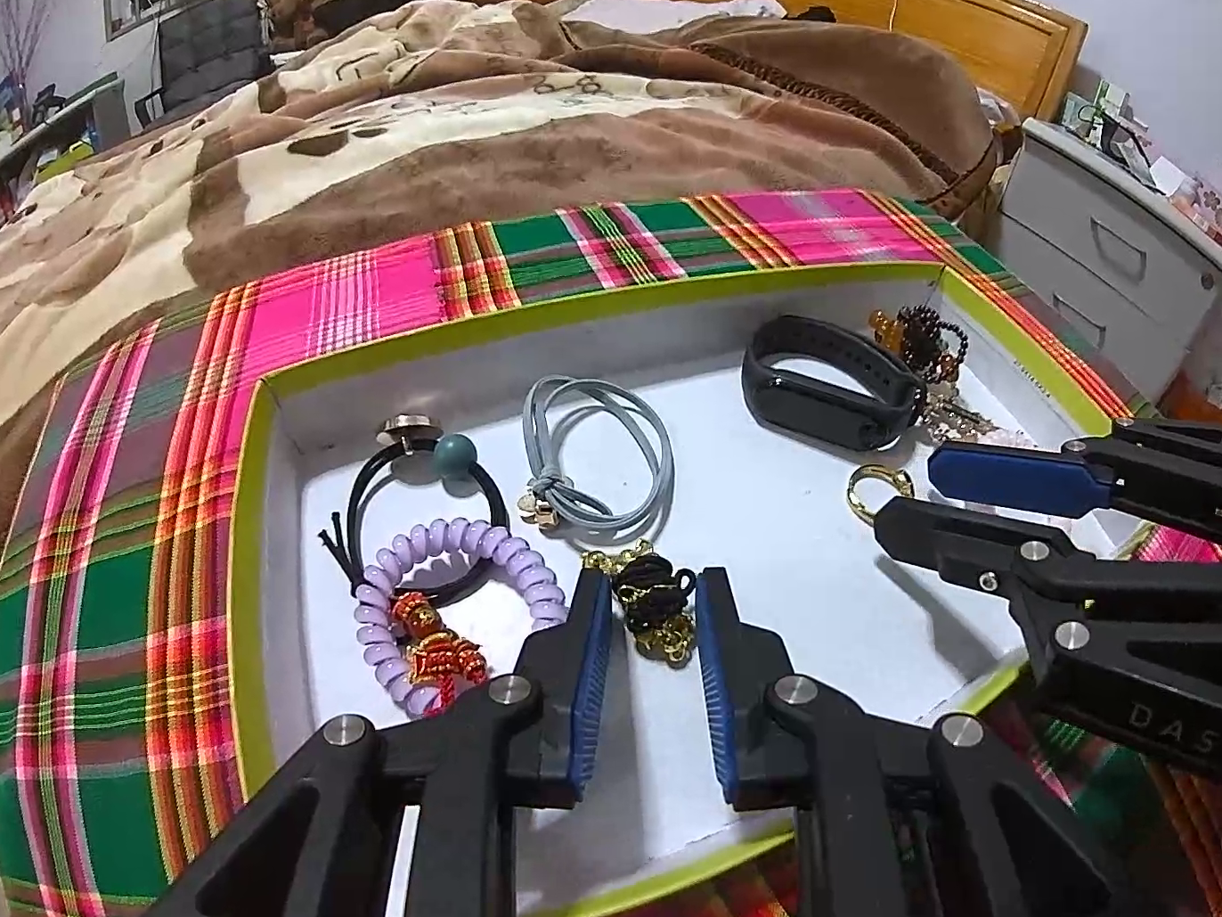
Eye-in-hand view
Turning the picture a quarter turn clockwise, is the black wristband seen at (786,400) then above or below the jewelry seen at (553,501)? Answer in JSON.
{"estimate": "below"}

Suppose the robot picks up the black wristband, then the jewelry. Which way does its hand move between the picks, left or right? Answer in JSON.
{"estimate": "left"}

